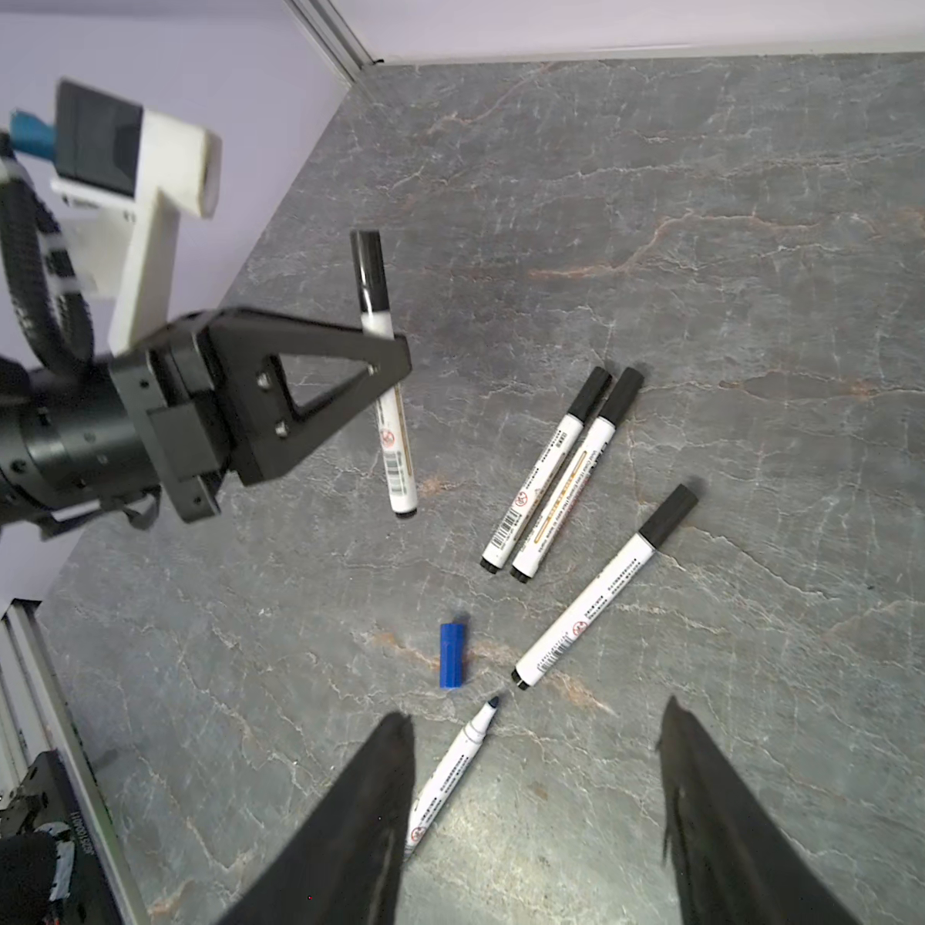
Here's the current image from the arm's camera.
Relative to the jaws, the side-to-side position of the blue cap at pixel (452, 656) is 5 cm to the left.
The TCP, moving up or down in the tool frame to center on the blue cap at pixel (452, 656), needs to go 16 cm down.
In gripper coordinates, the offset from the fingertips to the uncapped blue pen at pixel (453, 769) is 4 cm to the left, 19 cm down and 12 cm forward.
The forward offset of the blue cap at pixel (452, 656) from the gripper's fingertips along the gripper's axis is 16 cm.
